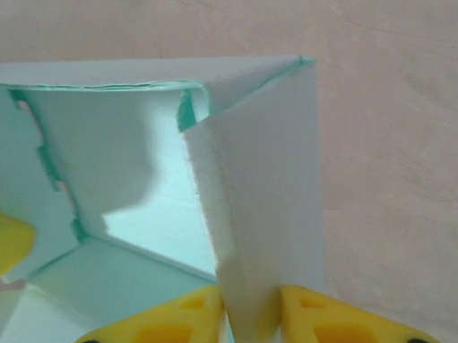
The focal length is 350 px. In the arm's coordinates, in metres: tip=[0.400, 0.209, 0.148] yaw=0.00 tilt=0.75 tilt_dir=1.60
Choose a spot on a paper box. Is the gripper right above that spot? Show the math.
Paper box: at (158, 174)
Going straight down, the gripper lands at: (252, 304)
Offset right in the picture: about -0.040 m
Offset up in the picture: about 0.048 m
Picture right, in the arm's axes = (cos(yaw), sin(yaw)) = (cos(0.00), sin(0.00)) = (1.000, 0.000)
Picture up, in the arm's axes = (-sin(yaw), cos(yaw)) = (0.000, 1.000)
Move = offset right * picture right + offset up * picture up = -0.040 * (1.000, 0.000) + 0.048 * (0.000, 1.000) = (-0.040, 0.048) m
New position = tip + move = (0.400, 0.209) + (-0.040, 0.048) = (0.360, 0.257) m
Length of the move = sqrt((-0.040)^2 + 0.048^2) = 0.062 m
Lined up (within 0.02 m)? 0.062 >= 0.02, so no
